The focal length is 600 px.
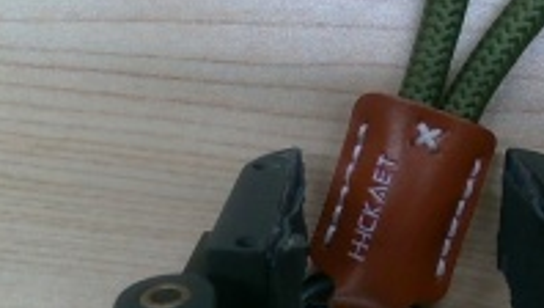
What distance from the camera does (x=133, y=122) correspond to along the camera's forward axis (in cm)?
11.6

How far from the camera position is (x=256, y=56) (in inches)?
4.35

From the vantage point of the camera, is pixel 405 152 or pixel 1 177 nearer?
pixel 405 152

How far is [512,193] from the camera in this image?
8.3 cm

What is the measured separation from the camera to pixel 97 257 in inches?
4.72

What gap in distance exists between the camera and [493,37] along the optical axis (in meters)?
0.082

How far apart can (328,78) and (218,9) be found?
0.077 ft

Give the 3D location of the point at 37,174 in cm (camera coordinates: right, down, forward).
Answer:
(-4.4, 0.4, 12.0)

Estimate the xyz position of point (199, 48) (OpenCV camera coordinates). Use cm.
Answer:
(-1.3, -1.9, 11.2)

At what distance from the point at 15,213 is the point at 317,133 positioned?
60mm

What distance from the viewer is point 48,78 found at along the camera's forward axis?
0.385ft

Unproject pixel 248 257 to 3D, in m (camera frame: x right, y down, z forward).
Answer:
(-0.002, 0.012, 0.069)

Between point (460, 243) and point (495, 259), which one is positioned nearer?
point (460, 243)

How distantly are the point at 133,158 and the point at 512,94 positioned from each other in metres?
0.071

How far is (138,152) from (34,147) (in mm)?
20

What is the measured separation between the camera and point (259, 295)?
0.070 m

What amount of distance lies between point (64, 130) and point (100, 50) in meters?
0.017

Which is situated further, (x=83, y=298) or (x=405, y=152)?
(x=83, y=298)

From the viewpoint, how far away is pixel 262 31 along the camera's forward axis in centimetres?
11.0

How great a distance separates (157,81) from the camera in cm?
11.4
